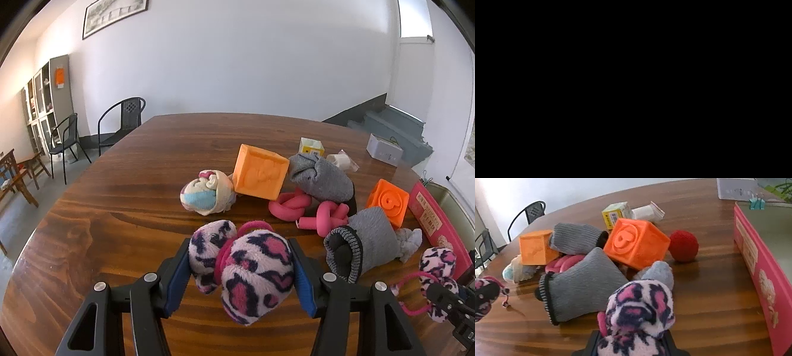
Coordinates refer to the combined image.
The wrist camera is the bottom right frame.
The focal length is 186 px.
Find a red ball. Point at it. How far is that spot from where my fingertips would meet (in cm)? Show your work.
Where the fingertips would meet: at (631, 338), depth ≈ 12.9 cm
Red ball: at (683, 246), depth ≈ 22.1 cm
Forward = object depth - fingertip depth = 22.1 - 12.9 = 9.2 cm
Right of the fingertips ≈ 6.6 cm
Down from the fingertips ≈ -8.7 cm
Total distance = sqrt(forward^2 + right^2 + down^2) = sqrt(9.2^2 + 6.6^2 + (-8.7)^2) = 14.3 cm
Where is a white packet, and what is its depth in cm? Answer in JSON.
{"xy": [648, 211], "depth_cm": 33.3}
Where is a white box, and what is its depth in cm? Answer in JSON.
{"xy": [738, 186], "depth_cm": 34.7}
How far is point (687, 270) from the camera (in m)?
0.226
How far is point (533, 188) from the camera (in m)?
1.901
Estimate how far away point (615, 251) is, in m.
0.207
